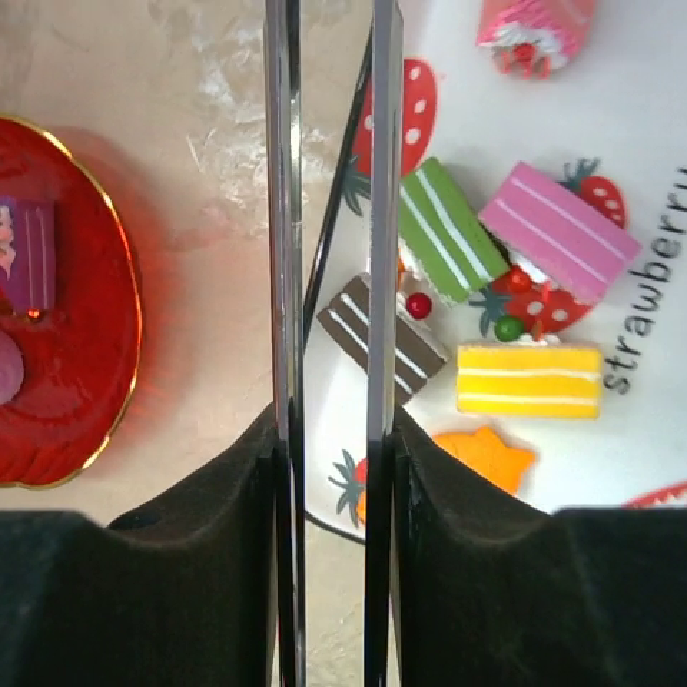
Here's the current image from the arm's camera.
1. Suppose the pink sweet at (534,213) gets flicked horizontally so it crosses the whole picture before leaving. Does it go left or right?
left
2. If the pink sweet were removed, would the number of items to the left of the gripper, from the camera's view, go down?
no
